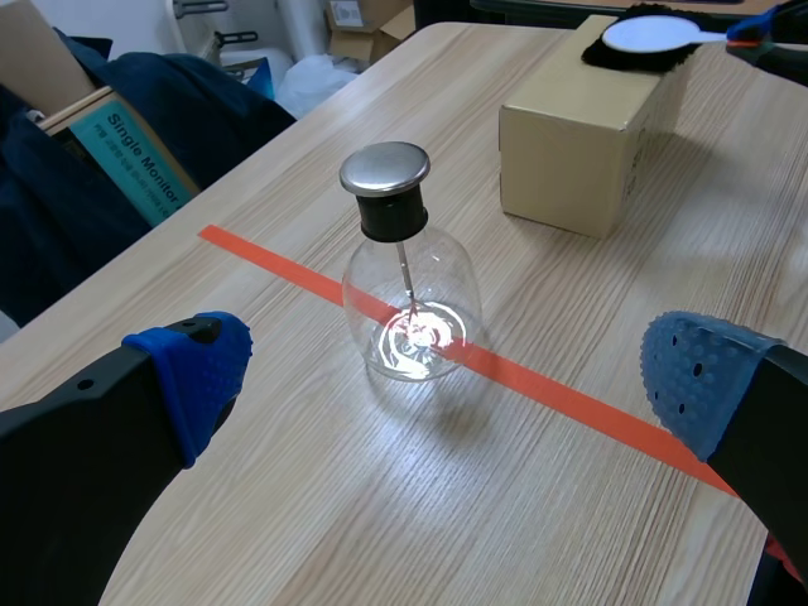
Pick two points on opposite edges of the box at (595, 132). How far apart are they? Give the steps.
Physical size ≈ 11.2 cm
Opposite edges: (514, 93), (641, 154)
Size in the image = sqrt((641 - 514)^2 + (154 - 93)^2) = 141 px
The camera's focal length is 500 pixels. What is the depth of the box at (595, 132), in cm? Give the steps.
Depth = focal length * physical size / size in the image = 500 * 11.2 / 141 = 39.7 cm
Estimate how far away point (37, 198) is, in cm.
51.4
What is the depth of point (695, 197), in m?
0.424
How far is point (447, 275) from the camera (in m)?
0.313
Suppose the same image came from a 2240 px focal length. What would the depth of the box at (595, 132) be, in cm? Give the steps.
Depth = focal length * physical size / size in the image = 2240 * 11.2 / 141 = 177.9 cm
